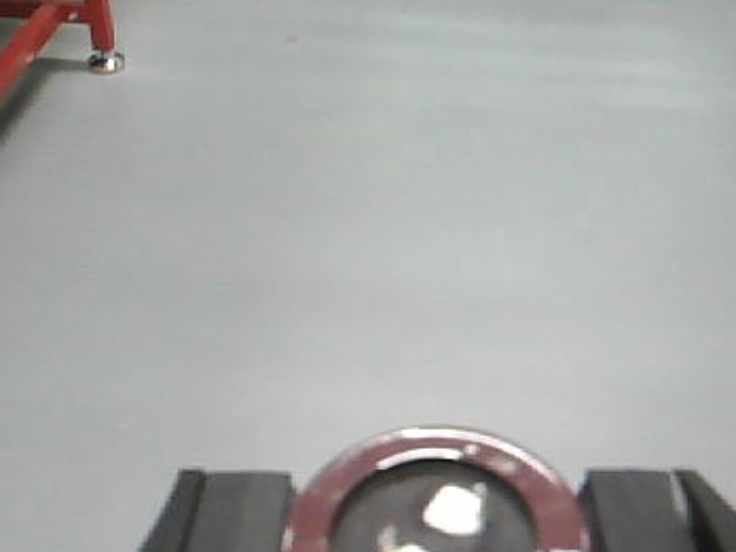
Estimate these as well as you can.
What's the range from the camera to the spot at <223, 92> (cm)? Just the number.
222

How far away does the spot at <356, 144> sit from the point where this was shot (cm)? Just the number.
207

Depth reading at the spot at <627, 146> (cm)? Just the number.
207

